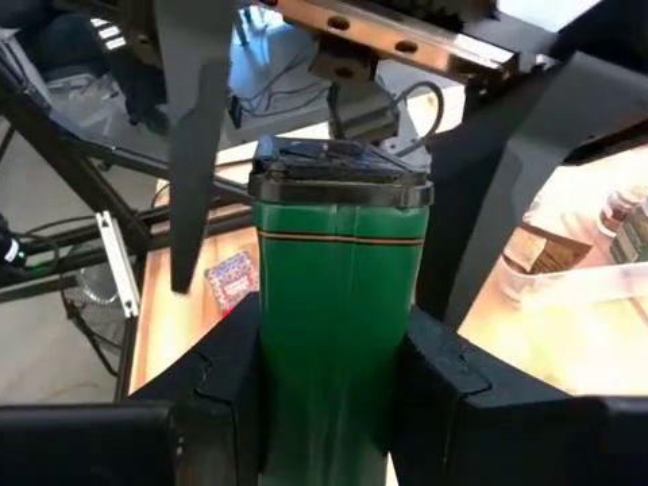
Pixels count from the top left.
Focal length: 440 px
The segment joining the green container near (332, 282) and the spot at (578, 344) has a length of 482 mm.
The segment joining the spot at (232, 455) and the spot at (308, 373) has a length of 21 mm.
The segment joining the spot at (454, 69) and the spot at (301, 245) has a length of 85 mm.
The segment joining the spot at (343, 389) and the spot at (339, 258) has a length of 24 mm.
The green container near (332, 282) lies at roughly 74 mm from the camera.
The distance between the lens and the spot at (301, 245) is 73 mm.
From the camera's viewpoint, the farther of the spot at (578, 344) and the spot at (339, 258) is the spot at (578, 344).
